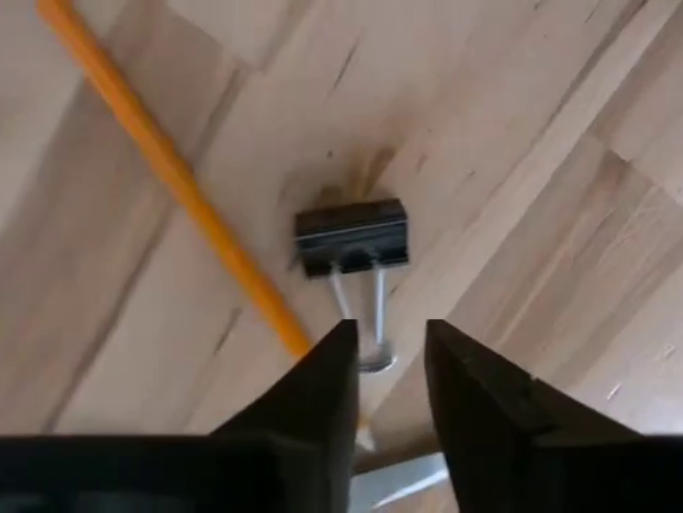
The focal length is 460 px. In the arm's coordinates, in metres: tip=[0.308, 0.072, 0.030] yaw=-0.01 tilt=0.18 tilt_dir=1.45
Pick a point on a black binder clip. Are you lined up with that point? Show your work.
Black binder clip: at (350, 235)
Spot straight below the gripper: (385, 294)
Offset right in the picture ≈ -0.011 m
Offset up in the picture ≈ 0.020 m
Picture right, in the arm's axes = (cos(yaw), sin(yaw)) = (cos(-0.01), sin(-0.01)) = (1.000, -0.010)
Picture up, in the arm's axes = (-sin(yaw), cos(yaw)) = (0.010, 1.000)
Move = offset right × picture right + offset up × picture up = -0.011 × (1.000, -0.010) + 0.020 × (0.010, 1.000) = (-0.011, 0.020) m
Goal = tip + move = (0.308, 0.072) + (-0.011, 0.020) = (0.297, 0.092) m
Length of the move = √((-0.011)² + 0.020²) = 0.023 m
Lined up (within 0.02 m)? 0.023 ≥ 0.02, so no
